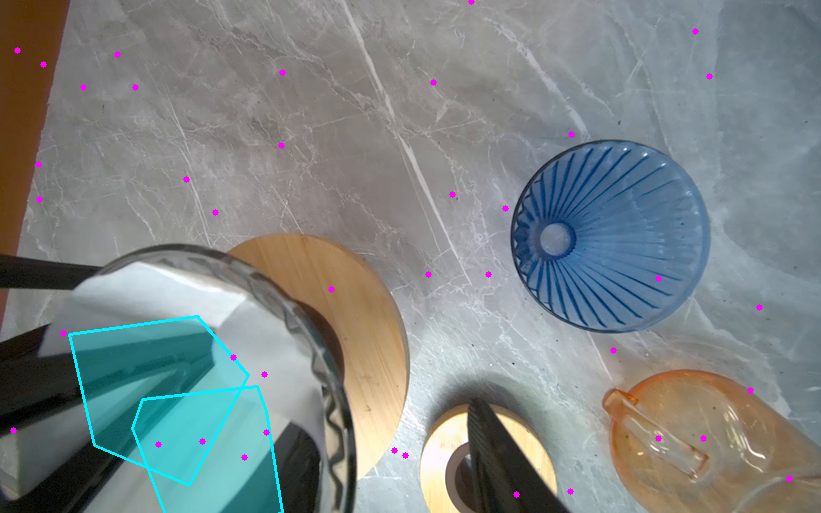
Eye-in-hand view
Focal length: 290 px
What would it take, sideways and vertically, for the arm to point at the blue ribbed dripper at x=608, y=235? 141 mm right and 8 mm up in the gripper frame.
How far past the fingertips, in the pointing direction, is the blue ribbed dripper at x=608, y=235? Approx. 111 mm.
